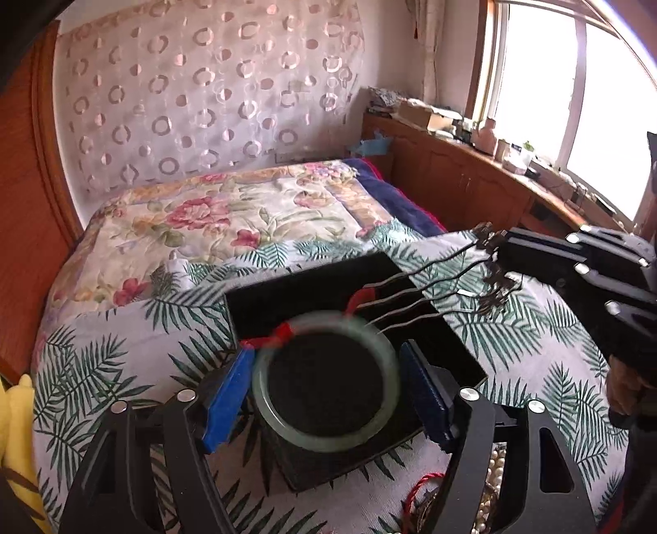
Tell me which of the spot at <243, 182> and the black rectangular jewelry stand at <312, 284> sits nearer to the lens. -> The black rectangular jewelry stand at <312, 284>, I think.
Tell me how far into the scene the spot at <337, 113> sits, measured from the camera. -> The depth is 168.2 cm.
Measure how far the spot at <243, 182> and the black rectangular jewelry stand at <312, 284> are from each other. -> I get 105.3 cm.
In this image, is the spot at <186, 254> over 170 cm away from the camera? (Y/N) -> N
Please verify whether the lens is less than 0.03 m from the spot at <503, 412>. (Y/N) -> N
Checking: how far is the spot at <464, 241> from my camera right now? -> It's 32.7 cm away.
